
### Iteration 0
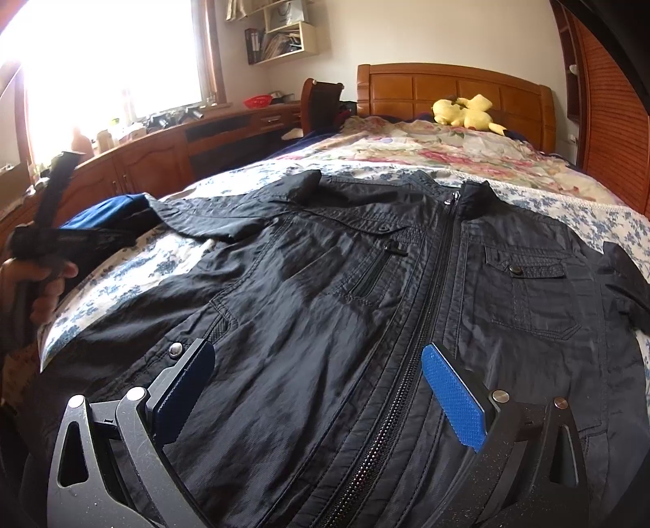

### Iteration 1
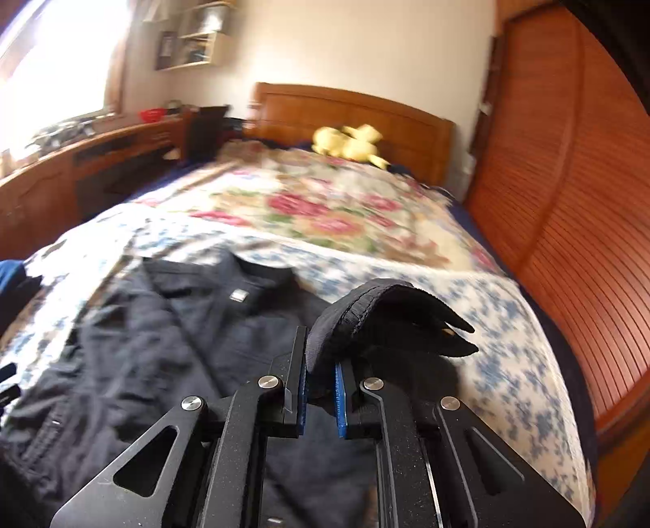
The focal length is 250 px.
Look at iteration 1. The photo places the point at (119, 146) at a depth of 0.97 metres.
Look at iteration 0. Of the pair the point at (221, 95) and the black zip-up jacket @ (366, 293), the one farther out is the point at (221, 95).
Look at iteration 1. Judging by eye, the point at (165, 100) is 1.50 metres from the camera.
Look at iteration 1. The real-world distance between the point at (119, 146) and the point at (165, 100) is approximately 0.93 metres.
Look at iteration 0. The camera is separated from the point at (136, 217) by 0.39 metres.
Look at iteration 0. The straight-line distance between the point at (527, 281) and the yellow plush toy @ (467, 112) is 1.47 metres.
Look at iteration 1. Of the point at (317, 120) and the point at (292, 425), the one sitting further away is the point at (317, 120).
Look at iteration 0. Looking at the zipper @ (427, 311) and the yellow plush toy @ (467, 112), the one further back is the yellow plush toy.
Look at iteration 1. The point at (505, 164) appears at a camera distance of 0.91 metres.
